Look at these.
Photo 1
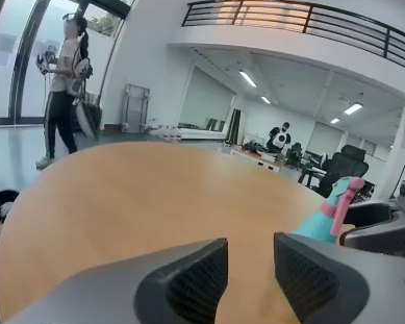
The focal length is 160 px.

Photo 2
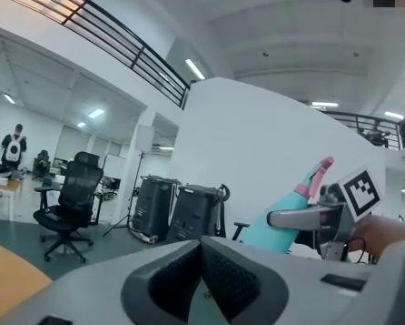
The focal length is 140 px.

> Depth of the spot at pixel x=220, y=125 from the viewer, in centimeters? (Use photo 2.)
around 271 cm
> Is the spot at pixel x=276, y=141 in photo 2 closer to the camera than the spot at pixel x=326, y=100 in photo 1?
yes
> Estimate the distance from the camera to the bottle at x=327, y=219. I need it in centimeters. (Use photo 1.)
around 17 cm
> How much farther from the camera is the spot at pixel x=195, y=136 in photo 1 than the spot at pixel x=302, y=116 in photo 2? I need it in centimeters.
407 cm
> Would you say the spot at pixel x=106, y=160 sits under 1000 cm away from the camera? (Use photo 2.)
yes
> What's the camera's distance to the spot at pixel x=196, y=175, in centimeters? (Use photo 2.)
around 266 cm
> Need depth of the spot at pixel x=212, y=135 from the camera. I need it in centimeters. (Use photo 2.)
around 272 cm
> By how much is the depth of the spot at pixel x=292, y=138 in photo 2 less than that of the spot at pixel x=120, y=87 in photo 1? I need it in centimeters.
123 cm
